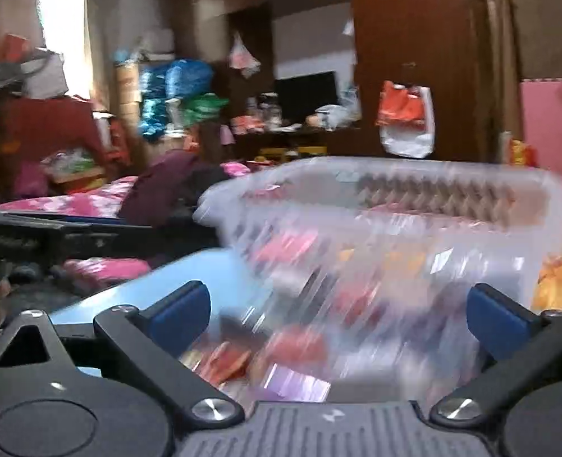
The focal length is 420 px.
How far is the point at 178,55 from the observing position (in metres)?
3.61

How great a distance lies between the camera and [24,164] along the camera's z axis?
8.732ft

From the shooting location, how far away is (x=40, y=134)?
2.73 m

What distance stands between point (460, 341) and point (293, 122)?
3096mm

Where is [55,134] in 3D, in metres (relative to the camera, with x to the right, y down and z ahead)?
(-1.758, -0.662, 2.832)

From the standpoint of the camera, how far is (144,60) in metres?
3.43

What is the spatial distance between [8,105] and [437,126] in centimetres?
297.9

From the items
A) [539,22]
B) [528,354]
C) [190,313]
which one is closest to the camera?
[528,354]

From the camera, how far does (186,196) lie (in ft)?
4.36

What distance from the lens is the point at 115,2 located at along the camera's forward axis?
3412 mm

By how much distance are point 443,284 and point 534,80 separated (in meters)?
2.65

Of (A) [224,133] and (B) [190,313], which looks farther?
(A) [224,133]

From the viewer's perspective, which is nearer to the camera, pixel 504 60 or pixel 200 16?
pixel 504 60

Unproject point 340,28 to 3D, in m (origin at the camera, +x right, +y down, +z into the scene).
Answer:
(0.433, -1.550, 2.978)

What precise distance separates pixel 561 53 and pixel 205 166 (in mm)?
2310

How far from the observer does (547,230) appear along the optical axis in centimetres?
20.2

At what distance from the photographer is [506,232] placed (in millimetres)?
204

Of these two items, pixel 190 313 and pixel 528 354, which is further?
pixel 190 313

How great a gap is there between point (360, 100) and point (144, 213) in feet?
5.73

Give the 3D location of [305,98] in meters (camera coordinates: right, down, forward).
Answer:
(0.174, -1.006, 3.141)

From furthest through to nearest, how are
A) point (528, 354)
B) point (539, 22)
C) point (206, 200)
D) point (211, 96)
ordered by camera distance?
point (211, 96) → point (539, 22) → point (206, 200) → point (528, 354)

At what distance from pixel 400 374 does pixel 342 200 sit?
291 mm

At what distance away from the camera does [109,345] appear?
0.08m
